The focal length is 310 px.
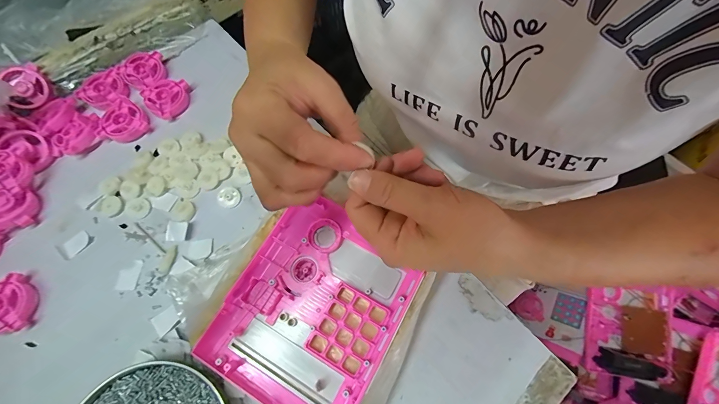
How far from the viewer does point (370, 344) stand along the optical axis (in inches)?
9.75

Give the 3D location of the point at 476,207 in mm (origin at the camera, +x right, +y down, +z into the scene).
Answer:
(70, 3, 184)

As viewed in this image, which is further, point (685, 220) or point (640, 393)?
point (640, 393)

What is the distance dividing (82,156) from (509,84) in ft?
1.473

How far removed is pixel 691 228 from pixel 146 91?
53.7cm

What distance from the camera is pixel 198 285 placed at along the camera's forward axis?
0.947 feet

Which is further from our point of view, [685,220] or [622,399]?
[622,399]

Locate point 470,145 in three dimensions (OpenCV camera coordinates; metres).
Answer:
(0.088, -0.045, 0.245)

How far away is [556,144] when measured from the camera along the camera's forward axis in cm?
20.3

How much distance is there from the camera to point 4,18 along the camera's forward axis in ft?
1.228

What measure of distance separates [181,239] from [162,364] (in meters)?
0.116

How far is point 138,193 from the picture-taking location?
1.111 ft

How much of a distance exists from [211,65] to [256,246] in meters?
0.282

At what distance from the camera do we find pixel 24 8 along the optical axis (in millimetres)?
387

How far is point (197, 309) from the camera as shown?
27.3cm

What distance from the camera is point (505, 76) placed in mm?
194

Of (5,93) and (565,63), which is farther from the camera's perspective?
(5,93)

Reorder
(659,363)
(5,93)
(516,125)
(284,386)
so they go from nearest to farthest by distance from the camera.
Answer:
(516,125) < (284,386) < (5,93) < (659,363)

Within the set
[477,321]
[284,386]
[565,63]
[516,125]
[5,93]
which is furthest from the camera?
[5,93]

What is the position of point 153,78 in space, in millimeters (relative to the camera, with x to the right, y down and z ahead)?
(-260, -156, 391)

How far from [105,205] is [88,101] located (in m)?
0.147

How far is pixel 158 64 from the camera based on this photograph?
1.304 feet

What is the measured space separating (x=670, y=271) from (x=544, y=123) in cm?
13.3
